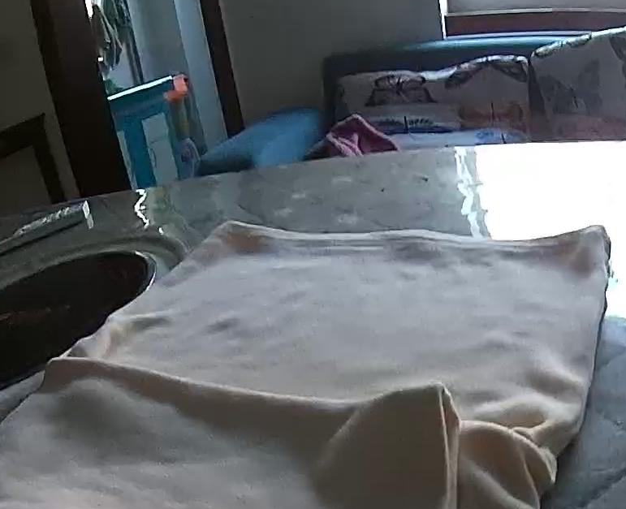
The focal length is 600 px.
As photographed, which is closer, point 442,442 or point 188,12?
point 442,442

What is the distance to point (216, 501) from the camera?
19.9cm

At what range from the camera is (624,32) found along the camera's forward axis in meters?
1.594

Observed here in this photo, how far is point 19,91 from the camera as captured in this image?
2.436 metres

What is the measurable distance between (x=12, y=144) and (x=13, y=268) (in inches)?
85.59

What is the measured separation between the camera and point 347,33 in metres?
2.047

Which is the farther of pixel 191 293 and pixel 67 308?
pixel 67 308

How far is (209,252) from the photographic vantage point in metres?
0.440

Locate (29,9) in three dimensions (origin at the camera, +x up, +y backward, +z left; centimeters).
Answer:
(112.6, -229.1, 124.7)

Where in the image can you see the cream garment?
(314, 383)

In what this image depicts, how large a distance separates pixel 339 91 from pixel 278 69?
337mm

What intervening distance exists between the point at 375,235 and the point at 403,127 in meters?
1.450

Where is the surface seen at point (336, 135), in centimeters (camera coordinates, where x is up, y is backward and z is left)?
(34.6, -172.6, -6.1)

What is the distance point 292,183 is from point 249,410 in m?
0.411

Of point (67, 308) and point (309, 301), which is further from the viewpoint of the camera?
point (67, 308)

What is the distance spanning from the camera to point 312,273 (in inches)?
14.87

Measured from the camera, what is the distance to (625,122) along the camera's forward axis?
161.8 centimetres

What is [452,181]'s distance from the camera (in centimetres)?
52.6
